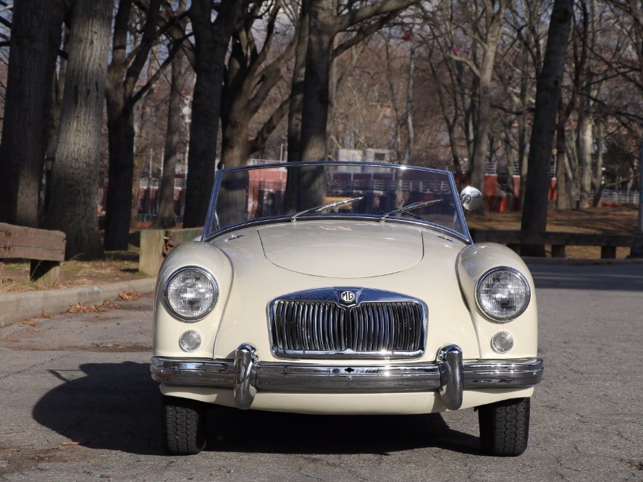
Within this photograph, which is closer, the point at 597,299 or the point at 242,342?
the point at 242,342

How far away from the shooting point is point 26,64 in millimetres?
14672

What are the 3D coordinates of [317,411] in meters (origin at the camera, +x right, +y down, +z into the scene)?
(-0.02, 0.72, 4.00)

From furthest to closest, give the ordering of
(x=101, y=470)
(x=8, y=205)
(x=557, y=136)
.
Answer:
(x=557, y=136), (x=8, y=205), (x=101, y=470)

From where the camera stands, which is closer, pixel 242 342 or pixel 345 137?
pixel 242 342

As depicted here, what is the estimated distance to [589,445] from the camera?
14.8 ft

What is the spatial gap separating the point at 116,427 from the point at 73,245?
8952 mm

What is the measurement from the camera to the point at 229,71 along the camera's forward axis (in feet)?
78.7

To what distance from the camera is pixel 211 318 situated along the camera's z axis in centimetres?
419

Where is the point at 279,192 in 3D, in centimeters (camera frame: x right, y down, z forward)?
(-26, -31, 594)

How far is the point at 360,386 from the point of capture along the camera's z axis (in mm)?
3913

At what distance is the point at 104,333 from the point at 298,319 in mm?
4474

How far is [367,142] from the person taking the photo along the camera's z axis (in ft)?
222

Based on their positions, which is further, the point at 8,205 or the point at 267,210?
the point at 8,205

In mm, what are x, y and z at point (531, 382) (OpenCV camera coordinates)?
(930, 626, 4159)

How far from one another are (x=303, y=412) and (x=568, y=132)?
55.3 metres

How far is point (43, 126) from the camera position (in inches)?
611

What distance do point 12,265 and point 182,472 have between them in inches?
368

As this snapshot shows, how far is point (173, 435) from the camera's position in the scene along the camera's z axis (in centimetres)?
419

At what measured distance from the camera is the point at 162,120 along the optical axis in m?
65.5

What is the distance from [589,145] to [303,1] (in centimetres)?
2944

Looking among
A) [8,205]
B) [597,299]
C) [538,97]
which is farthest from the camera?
[538,97]

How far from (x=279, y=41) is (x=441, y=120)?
28.0 meters
